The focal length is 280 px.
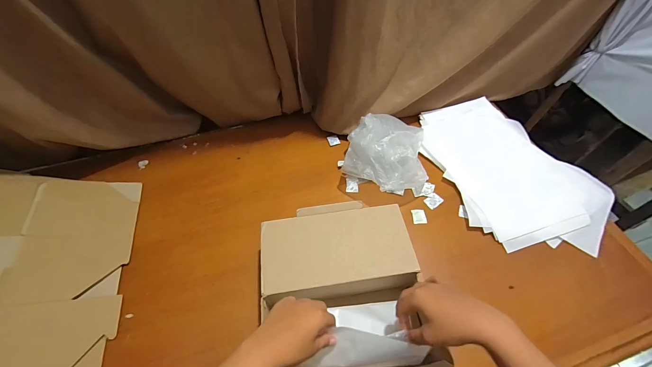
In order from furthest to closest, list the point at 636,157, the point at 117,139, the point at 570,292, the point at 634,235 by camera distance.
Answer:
the point at 634,235 → the point at 636,157 → the point at 117,139 → the point at 570,292

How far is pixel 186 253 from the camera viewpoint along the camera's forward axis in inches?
23.83

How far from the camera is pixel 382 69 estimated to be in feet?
2.12

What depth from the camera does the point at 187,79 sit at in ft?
2.05

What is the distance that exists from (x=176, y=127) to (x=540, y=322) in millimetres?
927

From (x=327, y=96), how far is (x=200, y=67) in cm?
28.4

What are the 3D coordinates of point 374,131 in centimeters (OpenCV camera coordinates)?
(10.7, -11.6, 62.7)

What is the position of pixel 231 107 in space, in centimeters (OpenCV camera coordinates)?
(-24.0, -19.3, 72.0)

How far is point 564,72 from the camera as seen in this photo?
0.90 meters

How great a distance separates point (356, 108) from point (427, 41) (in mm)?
215

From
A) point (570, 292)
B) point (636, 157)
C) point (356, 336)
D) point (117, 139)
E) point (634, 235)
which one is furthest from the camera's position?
point (634, 235)

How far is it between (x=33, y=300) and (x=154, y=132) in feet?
1.39

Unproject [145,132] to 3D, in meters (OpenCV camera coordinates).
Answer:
(-0.464, -0.131, 0.728)

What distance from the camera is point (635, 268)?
0.56 m

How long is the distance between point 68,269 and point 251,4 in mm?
606

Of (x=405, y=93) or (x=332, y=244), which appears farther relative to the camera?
(x=405, y=93)

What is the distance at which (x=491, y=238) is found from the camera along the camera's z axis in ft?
1.98

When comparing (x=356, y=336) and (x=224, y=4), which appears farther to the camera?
(x=224, y=4)

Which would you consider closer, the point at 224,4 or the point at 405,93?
the point at 224,4

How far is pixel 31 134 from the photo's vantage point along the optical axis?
579 mm

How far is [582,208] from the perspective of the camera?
0.64 metres

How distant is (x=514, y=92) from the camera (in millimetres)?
873

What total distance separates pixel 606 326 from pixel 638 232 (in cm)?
134.9
